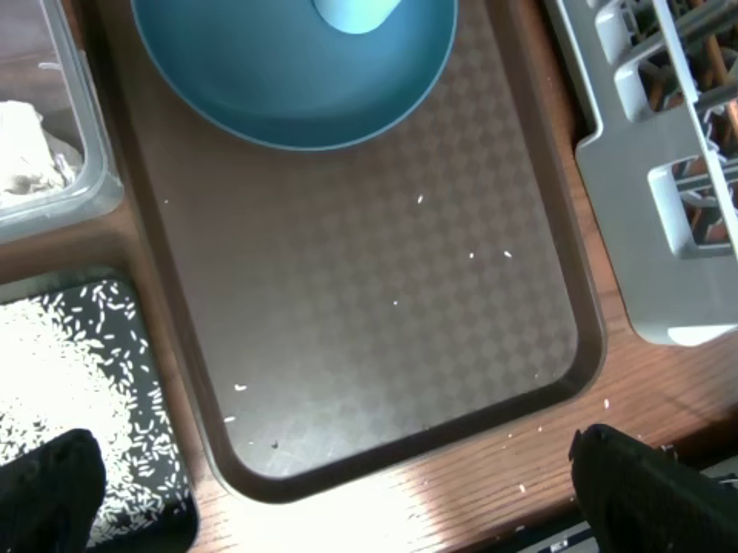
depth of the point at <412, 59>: 34.1 centimeters
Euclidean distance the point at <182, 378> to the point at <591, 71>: 35.1 centimeters
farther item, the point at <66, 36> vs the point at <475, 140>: the point at <475, 140>
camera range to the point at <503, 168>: 38.3 centimeters
